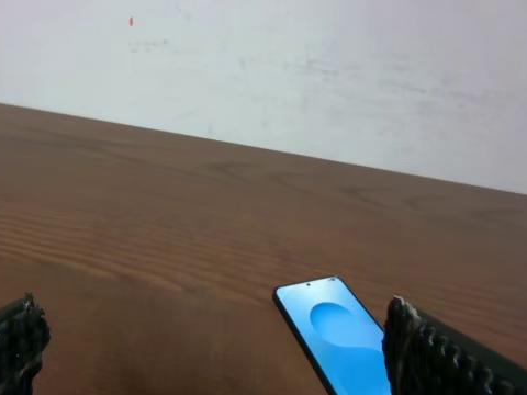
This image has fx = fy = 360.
[request] Relative to where the hand is now, is the phone left or right? Reply in plain English.
[reply] Should be right.
[request] How far forward of the tool tip is the phone, along the tool axis? Reply in plain English.
[reply] About 14.9 cm.
